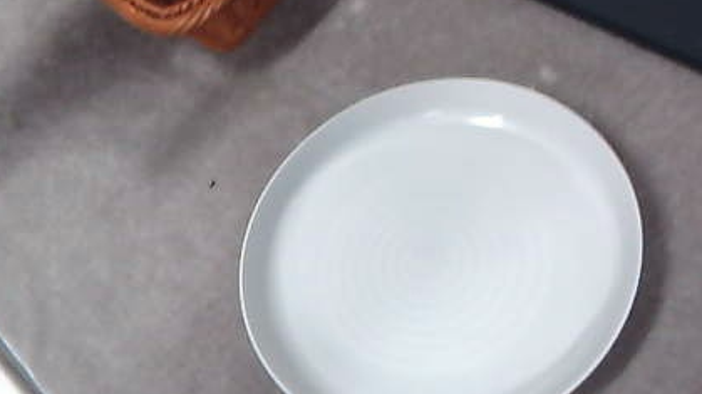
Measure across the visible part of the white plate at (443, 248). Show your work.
Actual size ~ 18.4 cm
Opposite edges: (242, 262), (640, 262)
Size in the image = 640 - 242 = 398 px
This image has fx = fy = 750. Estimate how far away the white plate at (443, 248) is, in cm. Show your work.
Distance from the camera = focal length * actual size / size in the image = 750 * 18.4 / 398 = 34.7 cm
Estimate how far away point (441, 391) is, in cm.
33.9
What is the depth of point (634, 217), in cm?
32.6
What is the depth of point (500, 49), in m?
0.402
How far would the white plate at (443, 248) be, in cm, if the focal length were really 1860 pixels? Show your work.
Distance from the camera = focal length * actual size / size in the image = 1860 * 18.4 / 398 = 86.0 cm
